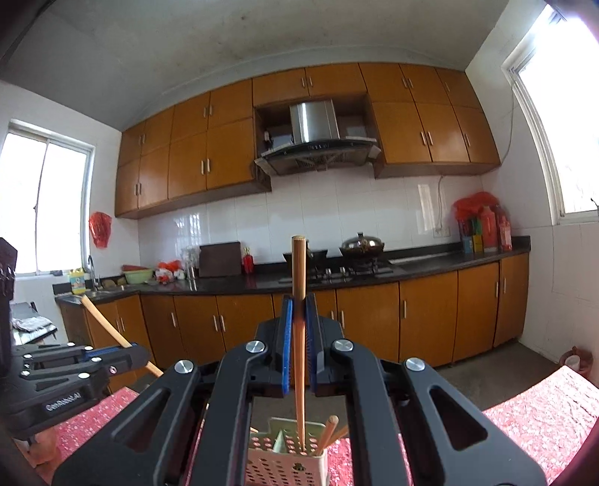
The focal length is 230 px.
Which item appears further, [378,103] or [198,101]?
[198,101]

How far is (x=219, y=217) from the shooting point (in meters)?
2.050

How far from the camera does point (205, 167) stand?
166.0cm

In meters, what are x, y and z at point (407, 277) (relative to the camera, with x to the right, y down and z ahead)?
(0.640, 0.203, 1.257)

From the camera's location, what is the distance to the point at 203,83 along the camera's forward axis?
171.9cm

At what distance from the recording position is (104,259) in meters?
1.665

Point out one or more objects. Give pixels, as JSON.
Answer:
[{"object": "holder", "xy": [288, 464]}]

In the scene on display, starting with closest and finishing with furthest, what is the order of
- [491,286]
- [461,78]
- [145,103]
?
[491,286]
[461,78]
[145,103]

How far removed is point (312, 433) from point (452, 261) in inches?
60.42

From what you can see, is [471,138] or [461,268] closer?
[461,268]

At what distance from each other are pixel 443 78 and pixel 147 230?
3.391 metres

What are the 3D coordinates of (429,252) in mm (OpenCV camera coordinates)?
(1115, 82, 1747)

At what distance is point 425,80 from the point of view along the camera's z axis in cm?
139.5

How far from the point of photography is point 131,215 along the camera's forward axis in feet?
6.427

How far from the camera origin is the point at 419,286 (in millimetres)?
1245

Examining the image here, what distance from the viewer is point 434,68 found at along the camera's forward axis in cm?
137.5

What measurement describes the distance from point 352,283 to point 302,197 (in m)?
0.930

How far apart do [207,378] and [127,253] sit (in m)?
2.687
